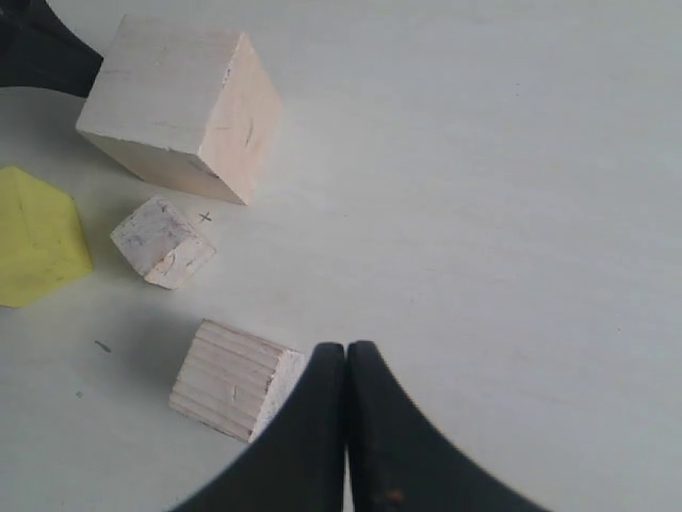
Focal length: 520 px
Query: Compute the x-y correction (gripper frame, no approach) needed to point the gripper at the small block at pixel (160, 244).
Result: 10.6 centimeters to the left, 4.2 centimeters down
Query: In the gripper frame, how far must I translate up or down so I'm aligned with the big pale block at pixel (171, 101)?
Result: 4.1 centimeters up
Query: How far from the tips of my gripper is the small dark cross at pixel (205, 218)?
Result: About 26.1 centimeters
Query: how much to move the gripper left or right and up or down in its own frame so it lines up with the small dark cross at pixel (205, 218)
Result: 9.0 centimeters to the left, 4.1 centimeters down
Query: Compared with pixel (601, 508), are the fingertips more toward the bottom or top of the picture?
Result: Top
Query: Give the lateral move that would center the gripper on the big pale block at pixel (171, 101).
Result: 9.2 centimeters to the left
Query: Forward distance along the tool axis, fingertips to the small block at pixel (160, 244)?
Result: About 19.3 centimeters
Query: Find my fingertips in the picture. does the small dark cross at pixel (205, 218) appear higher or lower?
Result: Higher
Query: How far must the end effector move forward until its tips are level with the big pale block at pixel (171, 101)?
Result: About 19.9 centimeters
